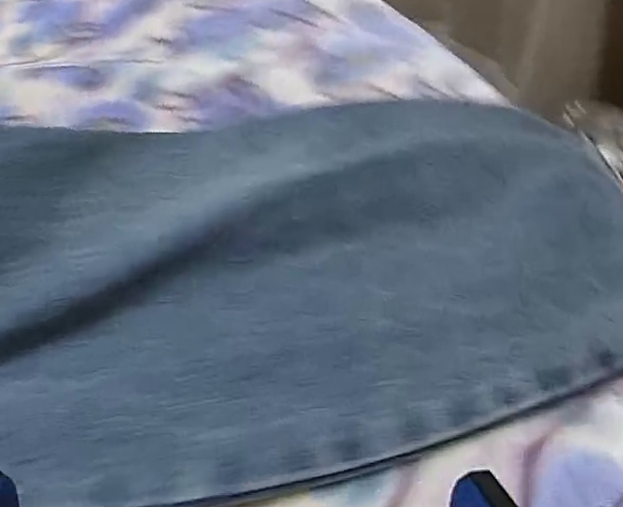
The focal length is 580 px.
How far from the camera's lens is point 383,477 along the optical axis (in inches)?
7.00

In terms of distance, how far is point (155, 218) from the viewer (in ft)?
0.789

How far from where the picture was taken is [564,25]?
28.57 inches

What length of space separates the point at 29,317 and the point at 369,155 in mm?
161

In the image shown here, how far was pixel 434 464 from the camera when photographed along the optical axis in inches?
7.05

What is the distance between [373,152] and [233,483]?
0.151 meters

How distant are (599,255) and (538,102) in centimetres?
70.9

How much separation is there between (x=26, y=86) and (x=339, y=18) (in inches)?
7.95

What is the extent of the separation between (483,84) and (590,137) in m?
0.468

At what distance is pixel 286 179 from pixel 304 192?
0.010m

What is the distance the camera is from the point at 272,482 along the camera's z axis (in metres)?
0.174

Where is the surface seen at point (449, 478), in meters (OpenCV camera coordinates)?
(0.048, 0.073, 0.175)

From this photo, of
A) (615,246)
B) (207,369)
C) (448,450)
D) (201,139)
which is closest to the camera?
(448,450)

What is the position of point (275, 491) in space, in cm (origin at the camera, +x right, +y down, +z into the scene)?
(-1.1, 7.8, 17.6)

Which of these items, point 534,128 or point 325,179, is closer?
point 325,179

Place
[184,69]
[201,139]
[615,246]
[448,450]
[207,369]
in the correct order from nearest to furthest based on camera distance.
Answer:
[448,450], [207,369], [615,246], [201,139], [184,69]

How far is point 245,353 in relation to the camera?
0.209 m

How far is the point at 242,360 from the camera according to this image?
0.207m

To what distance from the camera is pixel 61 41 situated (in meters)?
0.361

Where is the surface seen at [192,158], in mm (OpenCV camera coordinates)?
(-55, -46, 265)

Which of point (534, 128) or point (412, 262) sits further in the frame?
point (534, 128)

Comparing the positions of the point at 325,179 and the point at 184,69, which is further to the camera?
the point at 184,69

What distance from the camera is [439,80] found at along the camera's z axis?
0.992ft
